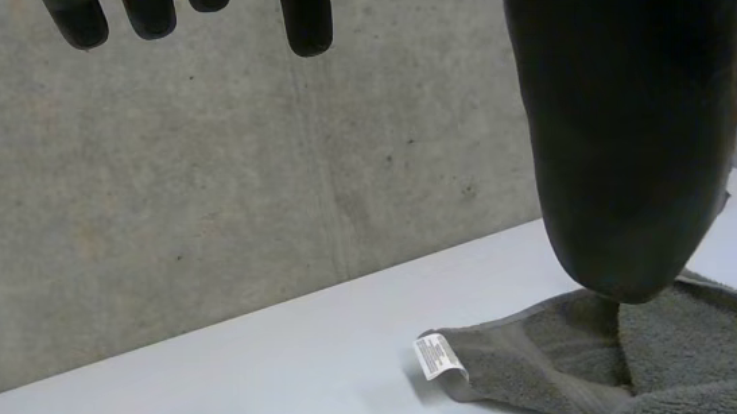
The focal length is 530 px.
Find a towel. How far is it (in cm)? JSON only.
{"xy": [647, 372], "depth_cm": 35.8}
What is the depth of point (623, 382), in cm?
39.8
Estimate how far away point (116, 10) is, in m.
0.62
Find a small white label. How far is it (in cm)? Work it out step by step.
Location: (434, 352)
Endpoints: (422, 366), (453, 353)
Span in the image = sqrt((453 - 422)^2 + (366 - 353)^2) = 34 px
Actual span ≈ 2.9 cm
Depth = focal length * actual span / span in the image = 530 * 2.9 / 34 = 45.2 cm
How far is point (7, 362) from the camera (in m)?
0.64
